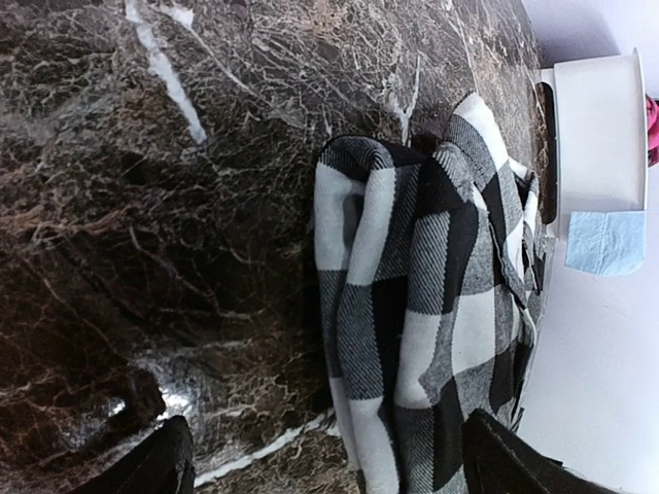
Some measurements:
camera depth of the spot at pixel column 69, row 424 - 7.7 centimetres.
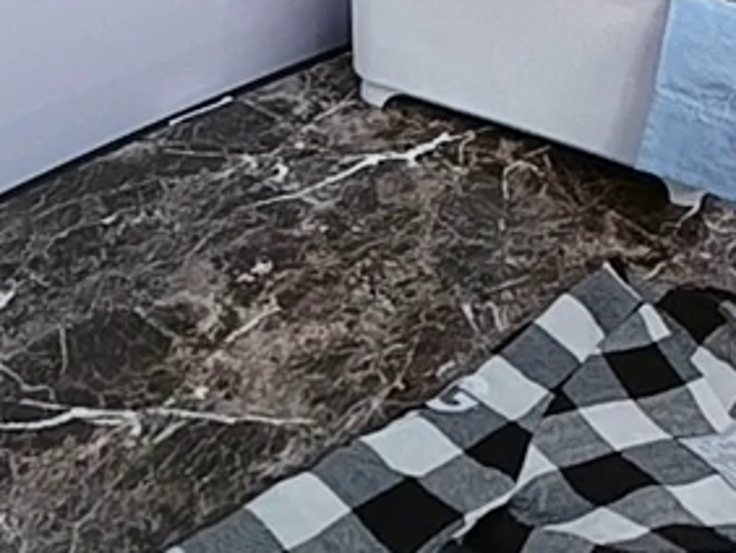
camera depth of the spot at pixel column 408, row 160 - 66.0 centimetres.
